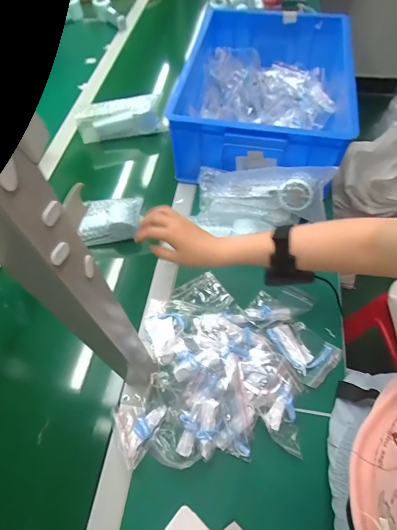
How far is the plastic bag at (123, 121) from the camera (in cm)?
77.7
